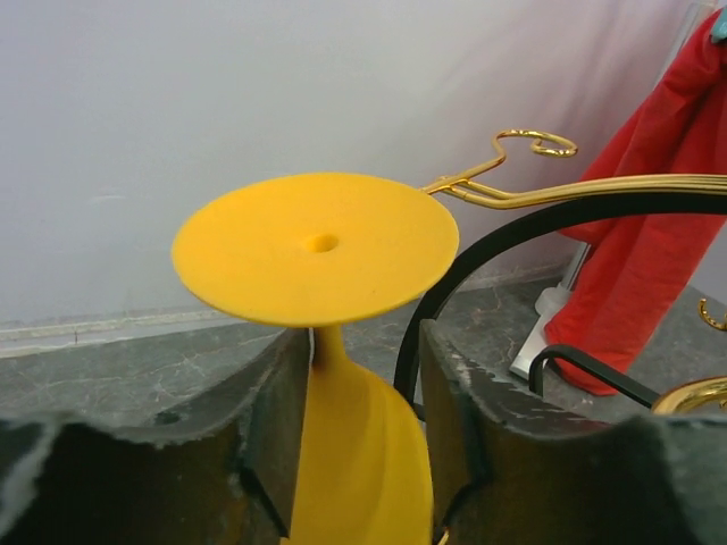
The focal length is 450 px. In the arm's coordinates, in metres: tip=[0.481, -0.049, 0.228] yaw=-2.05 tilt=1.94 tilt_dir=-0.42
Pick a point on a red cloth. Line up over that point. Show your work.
Red cloth: pixel (644, 258)
Spot straight below the gripper: below the image
Gap right in the image ≈ 0.265 m
Gap up in the image ≈ 0.229 m
Image right, in the arm's axes = (cos(yaw), sin(yaw)) = (cos(-2.05), sin(-2.05)) = (-0.461, -0.887)
Image up, in the arm's axes = (-sin(yaw), cos(yaw)) = (0.887, -0.461)
Move = gap right · image right + gap up · image up = 0.265 · (-0.461, -0.887) + 0.229 · (0.887, -0.461) = (0.081, -0.341) m
Target = tip + move = (0.481, -0.049) + (0.081, -0.341) = (0.562, -0.390) m
Distance to move = √(0.081² + (-0.341)²) = 0.350 m
Lined up before the move (within 0.02 m)? 0.350 ≥ 0.02, so no
